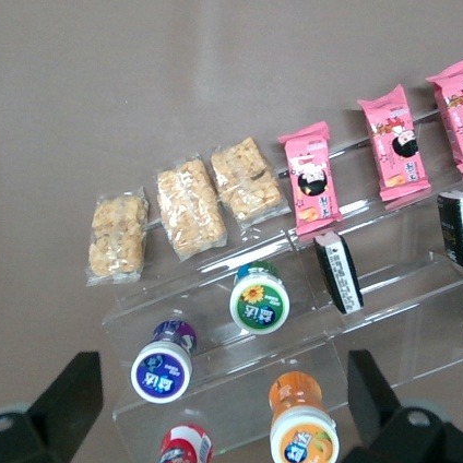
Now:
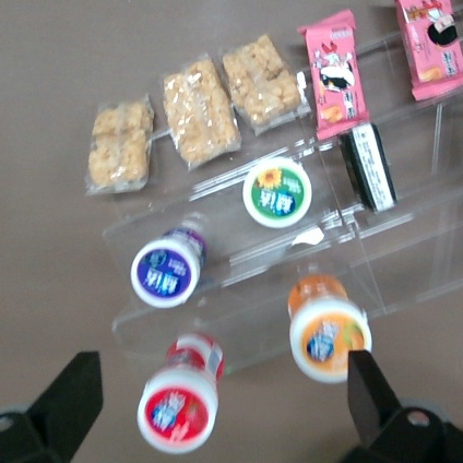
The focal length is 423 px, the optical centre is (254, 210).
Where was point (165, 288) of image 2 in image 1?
[161, 387]
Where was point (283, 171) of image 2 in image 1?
[264, 288]
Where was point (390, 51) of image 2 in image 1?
[361, 150]
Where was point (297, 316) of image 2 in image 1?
[276, 423]
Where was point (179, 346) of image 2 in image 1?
[173, 436]
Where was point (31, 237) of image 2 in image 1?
[32, 315]
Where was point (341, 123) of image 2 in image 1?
[317, 222]
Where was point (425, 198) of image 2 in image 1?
[393, 279]
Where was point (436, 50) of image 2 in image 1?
[399, 161]
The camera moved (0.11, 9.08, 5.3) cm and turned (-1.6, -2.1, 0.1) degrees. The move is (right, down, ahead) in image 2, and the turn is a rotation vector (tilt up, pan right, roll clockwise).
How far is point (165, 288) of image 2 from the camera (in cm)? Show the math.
Same point in image 1: (161, 387)
Lens distortion: small
Corrected for the turn = (161, 387) rotated by (1.6, 2.1, -0.1) degrees = (178, 372)
Shift in y = 372 - 288 = 84 px
Pixels from centre = 372 - 210 = 162 px
Depth = (focal length * move down - pixels from centre * move ahead) / shift = (423 * 9.08 - 162 * 5.3) / 84 = (3840.84 - 858.6) / 84 = 2982.24 / 84 = 35.5 cm
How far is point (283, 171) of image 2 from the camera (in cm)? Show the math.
Same point in image 1: (264, 288)
Lens distortion: small
Corrected for the turn = (264, 288) rotated by (1.6, 2.1, -0.1) degrees = (280, 276)
Shift in y = 276 - 171 = 105 px
Pixels from centre = 276 - 210 = 66 px
Depth = (focal length * move down - pixels from centre * move ahead) / shift = (423 * 9.08 - 66 * 5.3) / 105 = (3840.84 - 349.8) / 105 = 3491.04 / 105 = 33.2 cm
